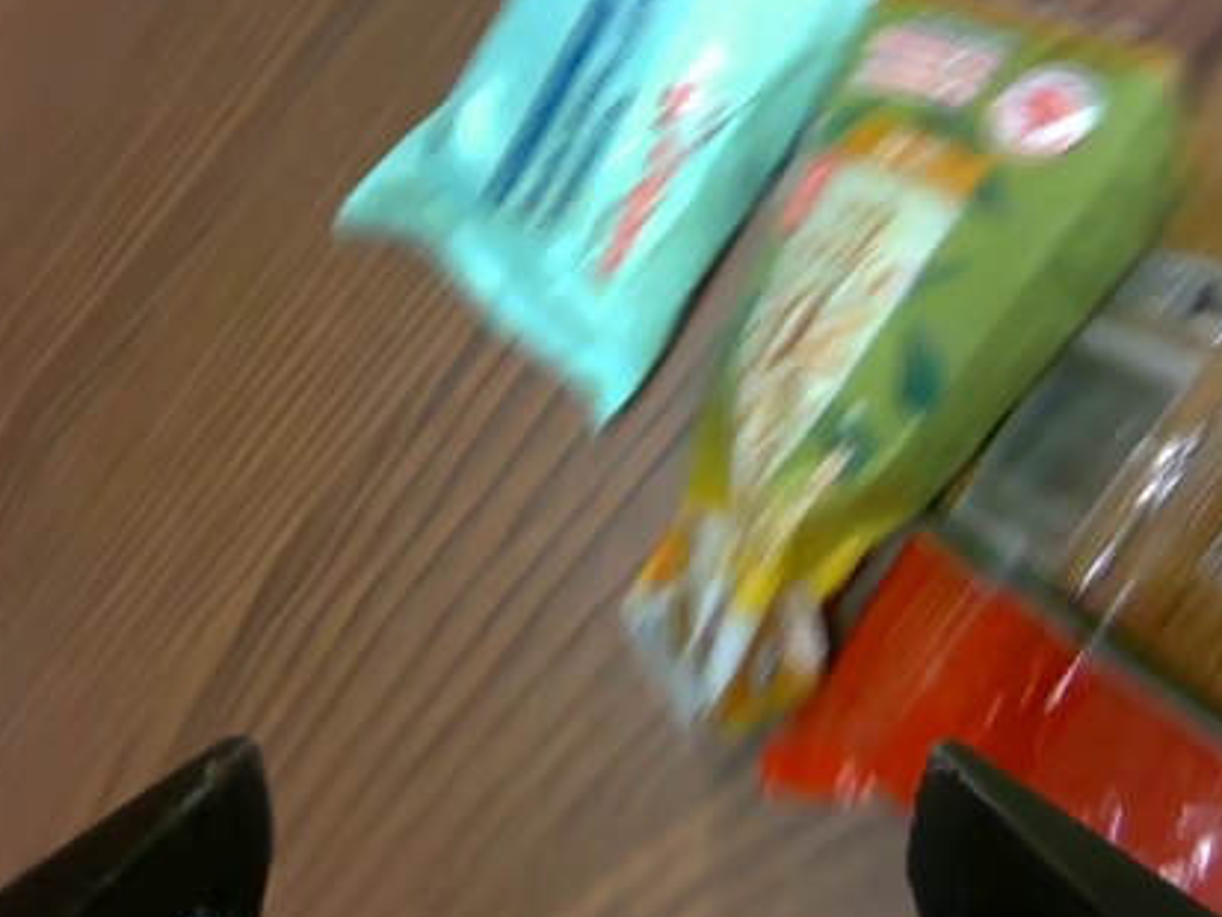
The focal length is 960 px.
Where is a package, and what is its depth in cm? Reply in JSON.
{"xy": [980, 181], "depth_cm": 15.1}
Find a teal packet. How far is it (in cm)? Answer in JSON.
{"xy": [578, 178], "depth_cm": 20.3}
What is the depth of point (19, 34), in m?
0.295
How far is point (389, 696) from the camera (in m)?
0.252
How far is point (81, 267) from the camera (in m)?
0.287
